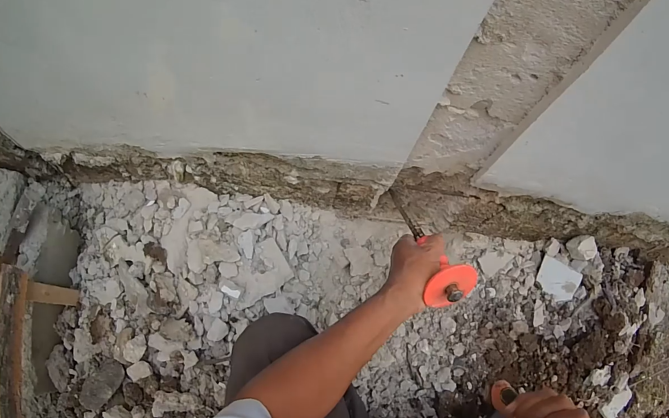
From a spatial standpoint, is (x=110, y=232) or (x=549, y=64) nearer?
(x=549, y=64)

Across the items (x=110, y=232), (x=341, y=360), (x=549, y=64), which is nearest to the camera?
(x=549, y=64)

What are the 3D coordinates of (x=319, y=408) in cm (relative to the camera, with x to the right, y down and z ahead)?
(-2.3, 22.8, 35.5)

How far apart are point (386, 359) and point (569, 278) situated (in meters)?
0.44

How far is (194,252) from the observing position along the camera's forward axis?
1.819 ft

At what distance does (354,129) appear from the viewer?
1.275 feet

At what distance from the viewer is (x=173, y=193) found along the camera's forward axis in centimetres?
56.9

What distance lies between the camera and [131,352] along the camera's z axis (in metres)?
0.50

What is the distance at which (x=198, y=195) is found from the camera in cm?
59.5

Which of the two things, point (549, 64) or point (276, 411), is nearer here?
point (549, 64)

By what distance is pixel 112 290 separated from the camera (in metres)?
0.56

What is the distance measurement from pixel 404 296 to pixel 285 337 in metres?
0.16

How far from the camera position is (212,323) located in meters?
0.55

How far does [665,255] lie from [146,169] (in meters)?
1.26

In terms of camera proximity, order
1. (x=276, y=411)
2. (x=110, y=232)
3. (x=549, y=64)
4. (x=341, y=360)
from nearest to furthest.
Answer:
(x=549, y=64) → (x=276, y=411) → (x=341, y=360) → (x=110, y=232)

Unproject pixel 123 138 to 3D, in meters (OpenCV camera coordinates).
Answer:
(-0.323, -0.109, 0.450)

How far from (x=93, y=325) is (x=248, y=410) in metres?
0.46

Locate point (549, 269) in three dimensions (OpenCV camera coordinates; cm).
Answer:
(47.3, 13.1, 65.5)

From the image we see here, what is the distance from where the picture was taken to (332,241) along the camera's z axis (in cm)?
67.5

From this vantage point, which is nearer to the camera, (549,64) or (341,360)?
(549,64)

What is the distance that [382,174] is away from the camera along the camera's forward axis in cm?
47.5

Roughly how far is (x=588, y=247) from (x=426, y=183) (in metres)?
0.41

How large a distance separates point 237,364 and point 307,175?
0.944 ft
